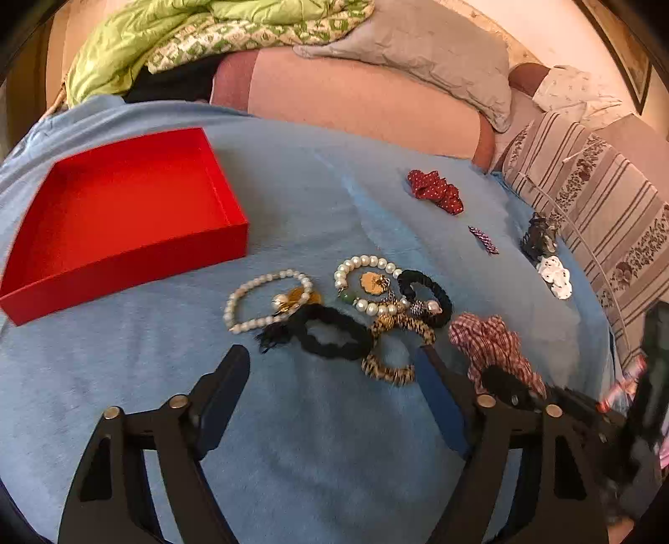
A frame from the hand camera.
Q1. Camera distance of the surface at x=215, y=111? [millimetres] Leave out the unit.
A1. 418

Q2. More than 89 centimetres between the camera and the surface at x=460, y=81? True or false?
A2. false

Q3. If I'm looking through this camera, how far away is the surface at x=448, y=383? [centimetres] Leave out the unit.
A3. 7.7

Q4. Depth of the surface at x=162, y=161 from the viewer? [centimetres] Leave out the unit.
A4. 25.7

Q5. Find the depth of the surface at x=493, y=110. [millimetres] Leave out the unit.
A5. 537

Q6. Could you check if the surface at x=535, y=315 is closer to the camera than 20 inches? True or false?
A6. true

